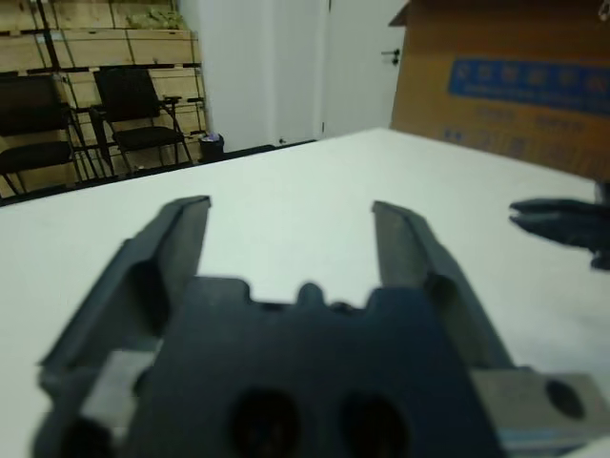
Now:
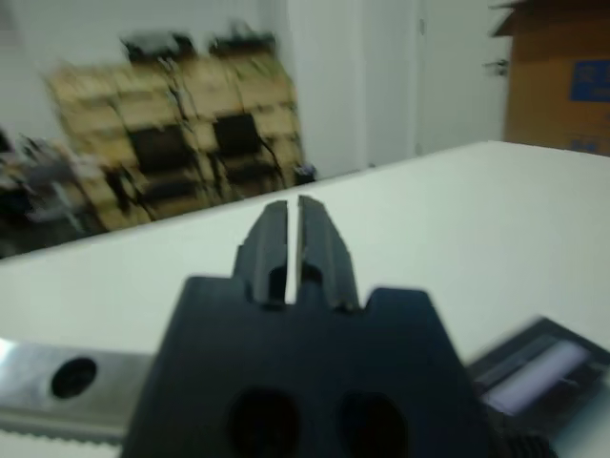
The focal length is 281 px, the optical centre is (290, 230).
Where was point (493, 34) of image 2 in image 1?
[390, 23]
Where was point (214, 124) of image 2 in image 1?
[99, 79]
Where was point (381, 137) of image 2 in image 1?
[290, 113]
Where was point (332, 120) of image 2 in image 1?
[240, 89]
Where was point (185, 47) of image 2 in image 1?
out of view
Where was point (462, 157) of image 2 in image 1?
[359, 143]
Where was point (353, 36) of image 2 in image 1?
[261, 0]
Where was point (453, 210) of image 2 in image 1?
[348, 197]
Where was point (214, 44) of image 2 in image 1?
out of view
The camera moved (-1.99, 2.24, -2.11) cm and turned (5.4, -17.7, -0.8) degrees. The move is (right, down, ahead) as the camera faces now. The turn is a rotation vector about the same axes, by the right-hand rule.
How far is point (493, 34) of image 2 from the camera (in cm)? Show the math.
In image 1: (390, 23)
Lens distortion: small
Corrected for the turn = (390, 23) rotated by (-5.4, 17.7, 0.8) degrees = (495, 32)
Disparity in x = 495 − 493 = 2 px, too small to triangulate
Depth ≈ 198.9 cm
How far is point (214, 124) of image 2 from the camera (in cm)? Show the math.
In image 1: (99, 79)
Lens distortion: small
Corrected for the turn = (99, 79) rotated by (-5.4, 17.7, 0.8) degrees = (213, 127)
Disparity in y = 127 − 124 = 3 px, too small to triangulate
Depth ≈ 268.6 cm
